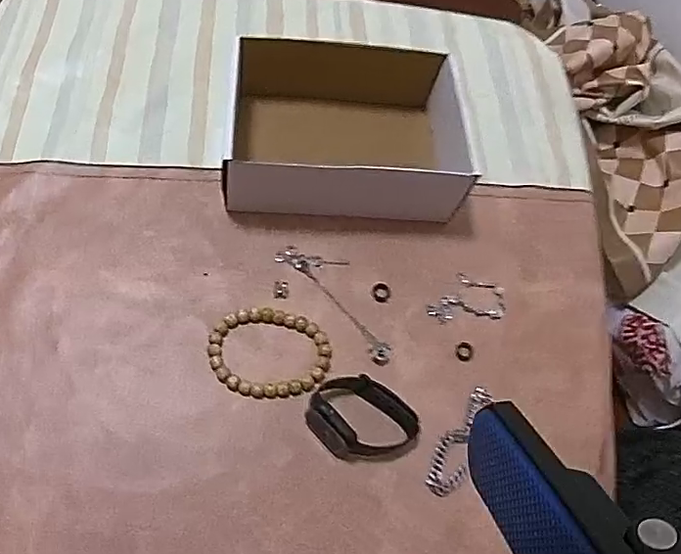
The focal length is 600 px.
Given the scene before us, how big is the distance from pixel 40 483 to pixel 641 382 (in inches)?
32.62

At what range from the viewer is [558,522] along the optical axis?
85 mm

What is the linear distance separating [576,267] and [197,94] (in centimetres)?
35.8

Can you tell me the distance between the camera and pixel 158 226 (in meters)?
0.433

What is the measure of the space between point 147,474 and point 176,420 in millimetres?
42

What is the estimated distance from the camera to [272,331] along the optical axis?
1.375ft

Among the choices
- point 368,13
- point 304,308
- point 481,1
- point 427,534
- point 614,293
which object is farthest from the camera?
point 481,1

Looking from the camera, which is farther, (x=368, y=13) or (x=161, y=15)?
(x=368, y=13)

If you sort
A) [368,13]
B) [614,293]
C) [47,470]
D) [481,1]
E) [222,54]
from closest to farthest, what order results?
[47,470] → [222,54] → [368,13] → [614,293] → [481,1]

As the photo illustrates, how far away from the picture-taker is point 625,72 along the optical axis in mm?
847

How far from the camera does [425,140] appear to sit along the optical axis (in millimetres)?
507

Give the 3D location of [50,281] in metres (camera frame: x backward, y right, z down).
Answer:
(-0.400, -0.209, 0.005)

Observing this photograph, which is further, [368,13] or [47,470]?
[368,13]

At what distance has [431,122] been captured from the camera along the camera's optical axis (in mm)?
506

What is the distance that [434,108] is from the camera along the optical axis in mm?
503

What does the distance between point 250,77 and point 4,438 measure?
1.131 feet

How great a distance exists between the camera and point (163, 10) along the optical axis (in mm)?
522

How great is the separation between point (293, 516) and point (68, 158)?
1.064ft

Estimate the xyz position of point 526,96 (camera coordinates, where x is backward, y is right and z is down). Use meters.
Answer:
(-0.548, 0.187, -0.169)

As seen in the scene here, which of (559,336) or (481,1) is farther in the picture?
(481,1)

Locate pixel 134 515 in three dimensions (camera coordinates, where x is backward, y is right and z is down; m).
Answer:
(-0.351, -0.127, 0.157)

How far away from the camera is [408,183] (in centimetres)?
42.8

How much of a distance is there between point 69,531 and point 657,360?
772 mm
